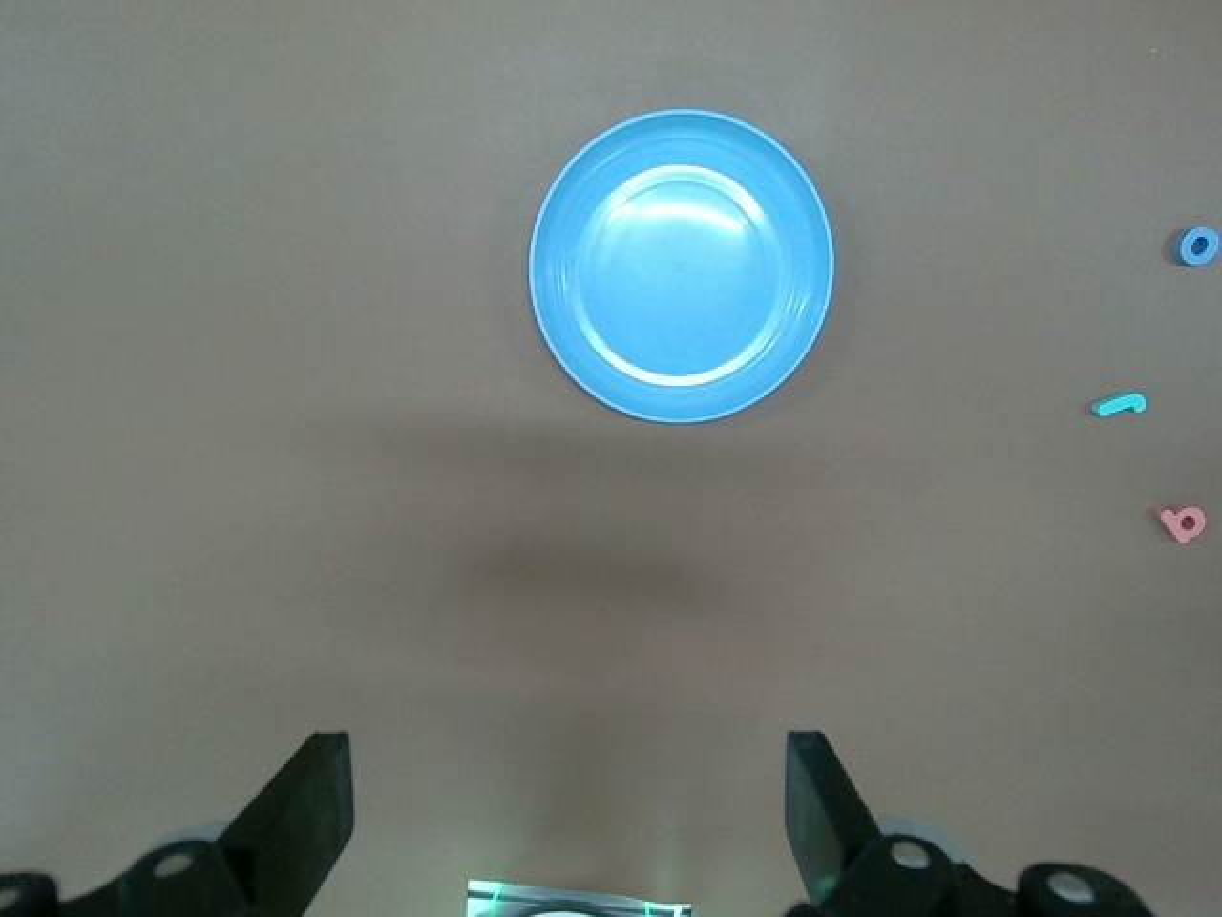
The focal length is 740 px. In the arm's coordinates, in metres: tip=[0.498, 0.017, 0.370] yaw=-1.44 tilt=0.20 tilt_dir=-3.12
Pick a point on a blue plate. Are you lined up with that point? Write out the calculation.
Blue plate: pixel (682, 262)
Going straight down, the gripper lands at: (611, 410)
Gap right in the image ≈ 0.050 m
Gap up in the image ≈ 0.096 m
Image right, in the arm's axes = (cos(yaw), sin(yaw)) = (cos(-1.44), sin(-1.44)) = (0.130, -0.991)
Image up, in the arm's axes = (-sin(yaw), cos(yaw)) = (0.991, 0.130)
Move = gap right × image right + gap up × image up = 0.050 × (0.130, -0.991) + 0.096 × (0.991, 0.130) = (0.102, -0.037) m
Target = tip + move = (0.498, 0.017) + (0.102, -0.037) = (0.600, -0.020) m
Distance to move = √(0.102² + (-0.037)²) = 0.109 m
Lined up (within 0.02 m)? 0.109 ≥ 0.02, so no
